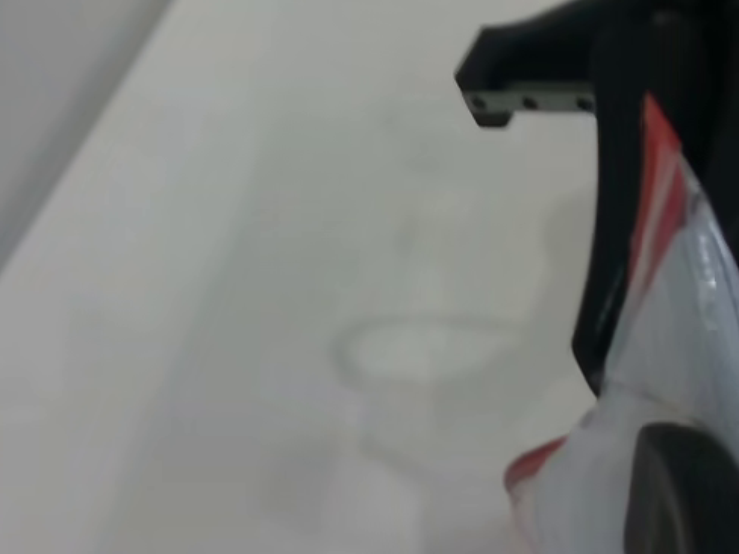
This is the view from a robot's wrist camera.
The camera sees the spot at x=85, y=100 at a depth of 0.429 m.
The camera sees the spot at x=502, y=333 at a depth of 0.361 m.
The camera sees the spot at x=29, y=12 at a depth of 0.369 m.
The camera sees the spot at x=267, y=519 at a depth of 0.306 m.
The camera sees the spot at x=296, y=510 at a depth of 0.309 m.
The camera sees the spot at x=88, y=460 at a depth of 0.316 m.
